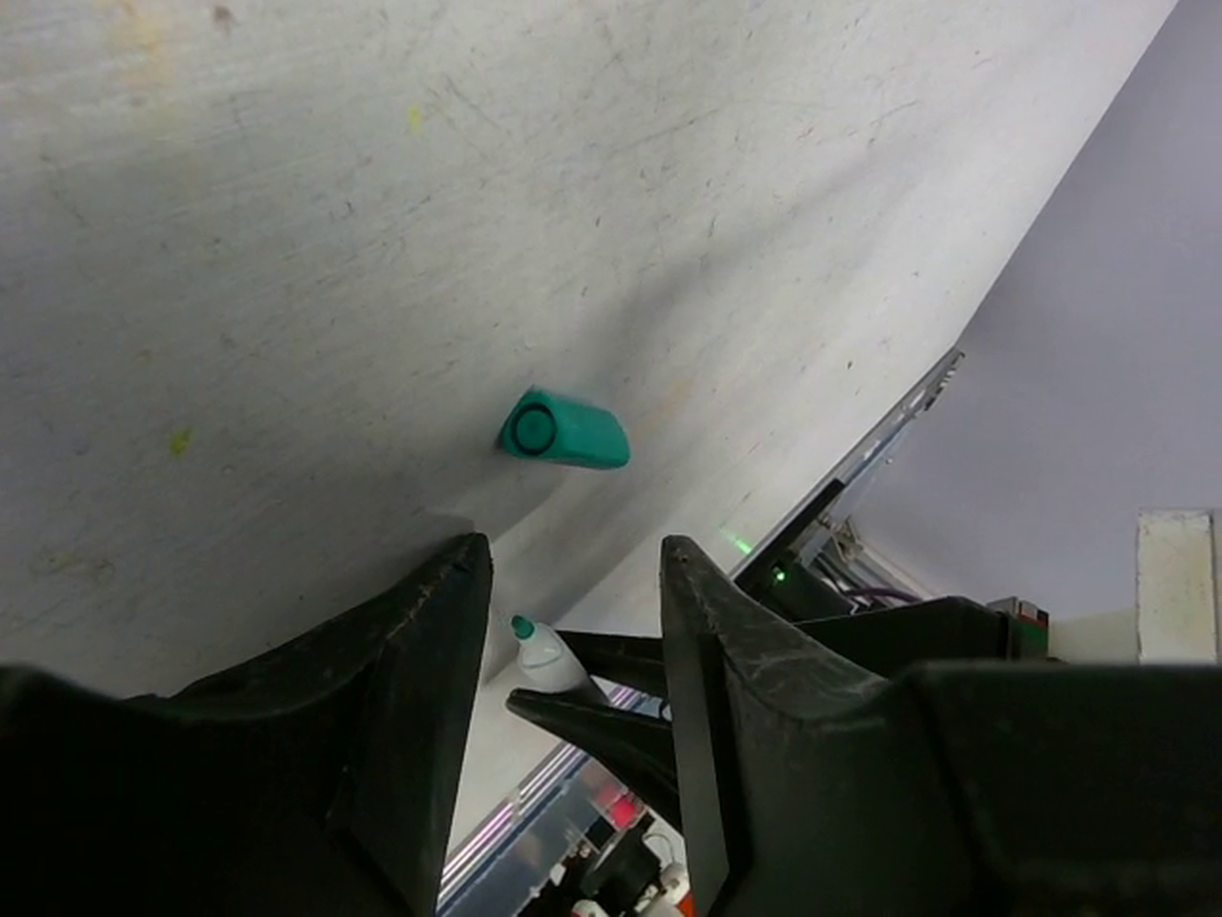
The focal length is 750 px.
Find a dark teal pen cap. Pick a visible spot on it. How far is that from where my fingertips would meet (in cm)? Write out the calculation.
Where the fingertips would meet: pixel (569, 550), depth: about 14.9 cm
Dark teal pen cap: pixel (548, 428), depth: about 13.1 cm
Ahead = object depth - fingertip depth = 13.1 - 14.9 = -1.8 cm
Right of the fingertips: about -0.3 cm
Down from the fingertips: about -2.3 cm
Distance = sqrt(ahead^2 + right^2 + down^2) = sqrt((-1.8)^2 + (-0.3)^2 + (-2.3)^2) = 2.9 cm
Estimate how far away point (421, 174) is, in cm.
8.4
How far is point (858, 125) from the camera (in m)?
0.168
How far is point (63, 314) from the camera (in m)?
0.064
